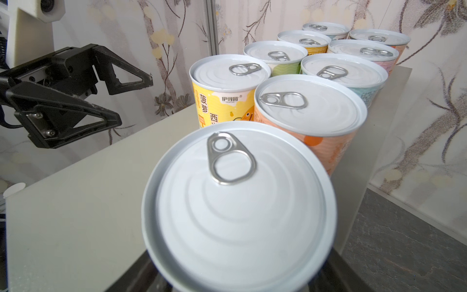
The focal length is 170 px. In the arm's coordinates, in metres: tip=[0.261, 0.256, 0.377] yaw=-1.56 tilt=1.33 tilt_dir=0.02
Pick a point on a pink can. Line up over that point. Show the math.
Pink can: at (240, 202)
Where the gripper would land: (237, 234)
Offset right in the picture ≈ 0.002 m
Offset up in the picture ≈ -0.005 m, ignoring height (the point only appears above the landing spot because of the viewpoint)
Picture right, in the arm's axes = (cos(yaw), sin(yaw)) = (cos(-1.56), sin(-1.56)) = (0.011, -1.000)
Picture up, in the arm's axes = (-sin(yaw), cos(yaw)) = (1.000, 0.011)
Move = offset right * picture right + offset up * picture up = 0.002 * (0.011, -1.000) + (-0.005) * (1.000, 0.011) = (-0.005, -0.002) m
Goal = tip + move = (0.261, 0.256) + (-0.005, -0.002) = (0.256, 0.254) m
Length of the move = sqrt((-0.005)^2 + (-0.002)^2) = 0.005 m
Lined up before moving (within 0.02 m)? 0.005 < 0.02, so yes
